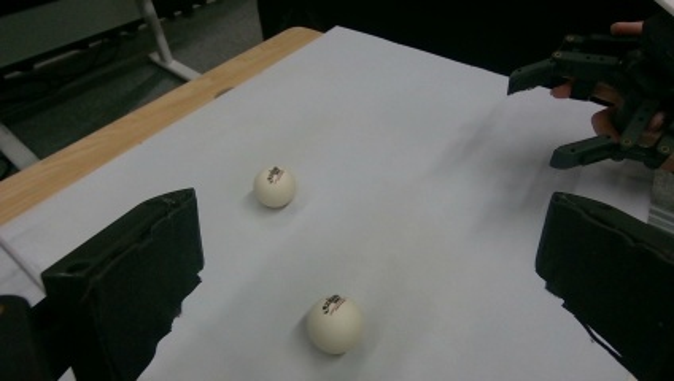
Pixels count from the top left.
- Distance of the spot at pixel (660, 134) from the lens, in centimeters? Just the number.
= 26.3
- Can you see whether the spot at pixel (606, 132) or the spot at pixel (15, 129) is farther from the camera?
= spot at pixel (15, 129)
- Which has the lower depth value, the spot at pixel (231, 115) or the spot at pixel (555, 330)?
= spot at pixel (555, 330)
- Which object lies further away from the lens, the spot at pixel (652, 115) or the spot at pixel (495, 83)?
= spot at pixel (495, 83)
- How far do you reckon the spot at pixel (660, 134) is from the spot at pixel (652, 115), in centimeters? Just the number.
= 1.6
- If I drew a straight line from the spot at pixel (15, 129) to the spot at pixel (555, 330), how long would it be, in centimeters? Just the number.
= 197.1
